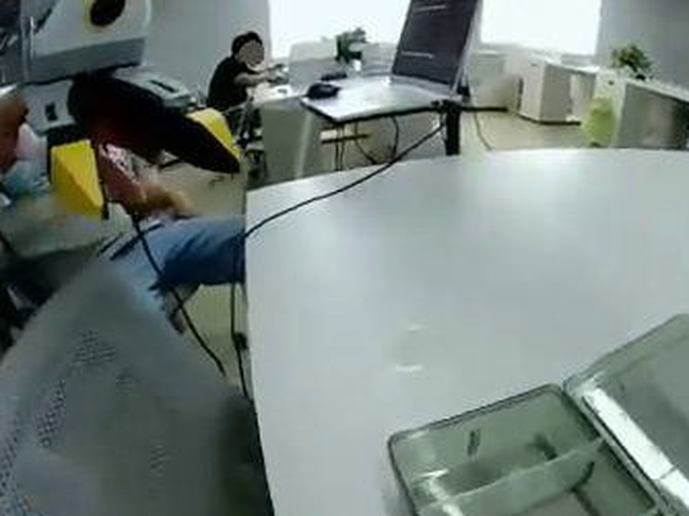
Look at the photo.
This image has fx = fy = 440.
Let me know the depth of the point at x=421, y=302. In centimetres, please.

The depth of the point at x=421, y=302 is 42.0cm.

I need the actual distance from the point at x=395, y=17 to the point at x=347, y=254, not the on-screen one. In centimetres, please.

The distance separating the point at x=395, y=17 and the point at x=347, y=254 is roughly 445.1cm.

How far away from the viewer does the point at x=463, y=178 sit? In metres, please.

Measured from the camera, the point at x=463, y=178 is 0.731m away.

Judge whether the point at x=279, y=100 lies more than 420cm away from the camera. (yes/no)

No.

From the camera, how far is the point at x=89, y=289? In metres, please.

The depth of the point at x=89, y=289 is 0.261m.

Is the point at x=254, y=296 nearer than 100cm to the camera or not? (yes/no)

Yes.

